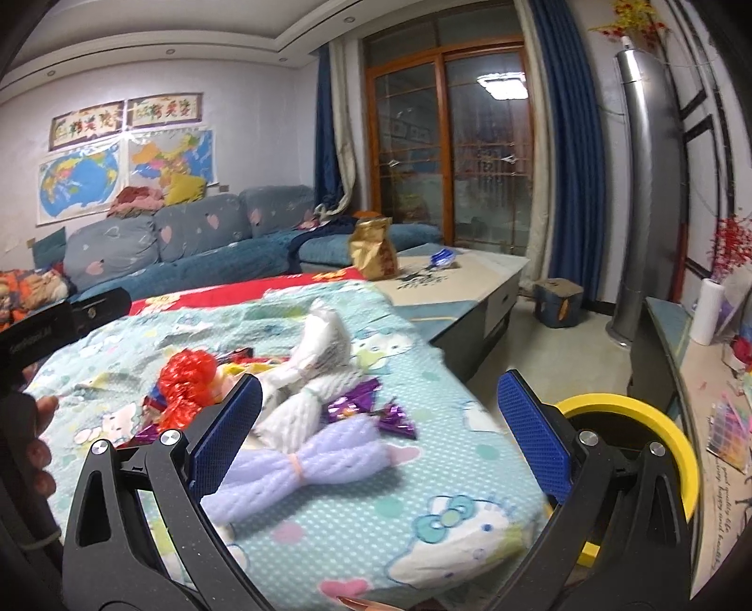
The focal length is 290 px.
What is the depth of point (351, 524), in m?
0.158
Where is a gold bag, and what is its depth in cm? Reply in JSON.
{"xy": [372, 249], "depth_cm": 113.2}
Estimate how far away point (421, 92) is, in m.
2.161
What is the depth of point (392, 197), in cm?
283.6
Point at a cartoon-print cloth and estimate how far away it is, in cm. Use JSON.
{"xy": [458, 504], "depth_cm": 16.9}
